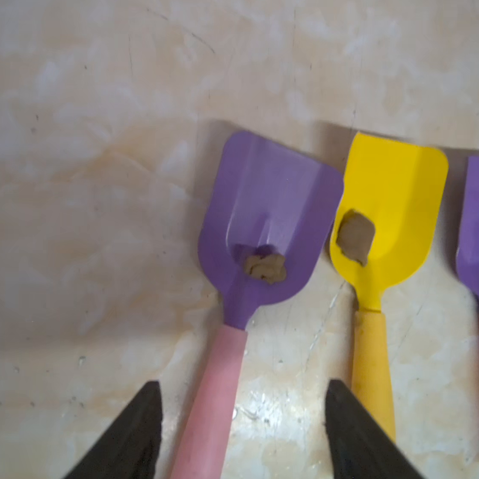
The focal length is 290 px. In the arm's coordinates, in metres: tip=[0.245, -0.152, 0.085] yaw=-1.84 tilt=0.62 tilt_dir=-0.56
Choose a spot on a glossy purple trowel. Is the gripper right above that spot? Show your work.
Glossy purple trowel: at (276, 194)
Going straight down, the gripper lands at: (218, 345)
Gap right in the picture: about 0.034 m
Gap up in the picture: about 0.080 m
Picture right, in the arm's axes = (cos(yaw), sin(yaw)) = (cos(-1.84), sin(-1.84)) = (-0.266, -0.964)
Picture up, in the arm's axes = (-sin(yaw), cos(yaw)) = (0.964, -0.266)
Move = gap right * picture right + gap up * picture up = 0.034 * (-0.266, -0.964) + 0.080 * (0.964, -0.266) = (0.068, -0.054) m
Goal = tip + move = (0.245, -0.152) + (0.068, -0.054) = (0.313, -0.206) m
Distance to move = sqrt(0.068^2 + (-0.054)^2) = 0.087 m
Lined up (within 0.02 m)? 0.087 >= 0.02, so no
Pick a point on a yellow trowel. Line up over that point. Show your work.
Yellow trowel: at (396, 172)
Going straight down, the gripper lands at: (218, 345)
Gap right in the picture: about 0.114 m
Gap up in the picture: about 0.096 m
Picture right, in the arm's axes = (cos(yaw), sin(yaw)) = (cos(-1.84), sin(-1.84)) = (-0.266, -0.964)
Picture up, in the arm's axes = (-sin(yaw), cos(yaw)) = (0.964, -0.266)
Move = gap right * picture right + gap up * picture up = 0.114 * (-0.266, -0.964) + 0.096 * (0.964, -0.266) = (0.062, -0.135) m
Goal = tip + move = (0.245, -0.152) + (0.062, -0.135) = (0.307, -0.287) m
Distance to move = sqrt(0.062^2 + (-0.135)^2) = 0.149 m
Lined up to begin with (within 0.02 m)? 0.149 >= 0.02, so no
